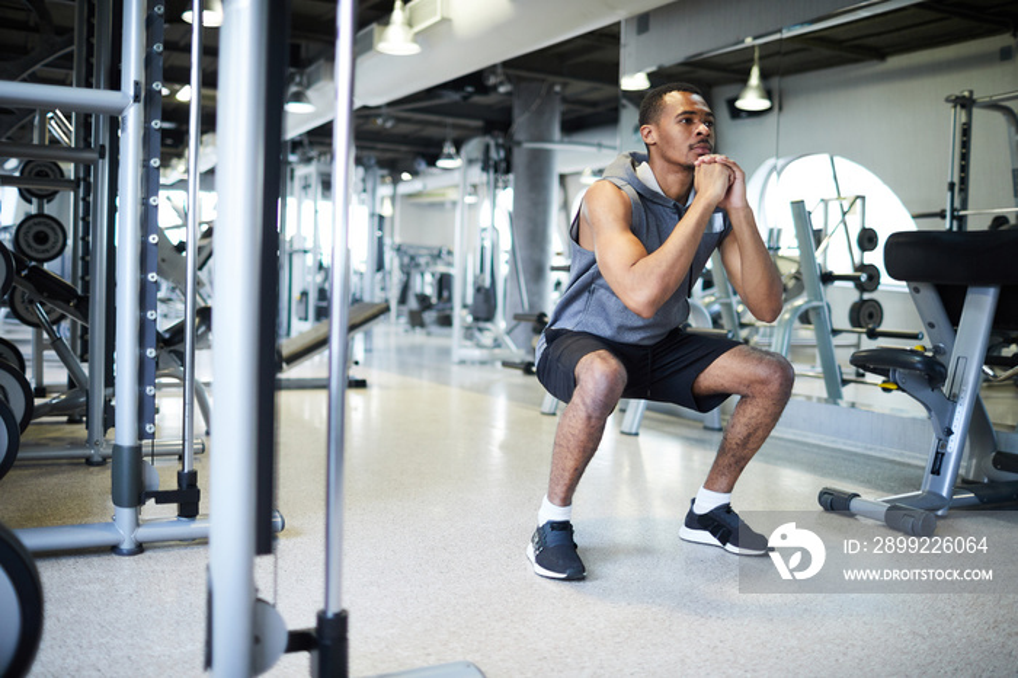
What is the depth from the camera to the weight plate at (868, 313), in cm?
474.2
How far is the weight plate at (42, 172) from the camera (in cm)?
369.5
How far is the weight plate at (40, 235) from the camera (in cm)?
352.0
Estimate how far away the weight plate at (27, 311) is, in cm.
346.3
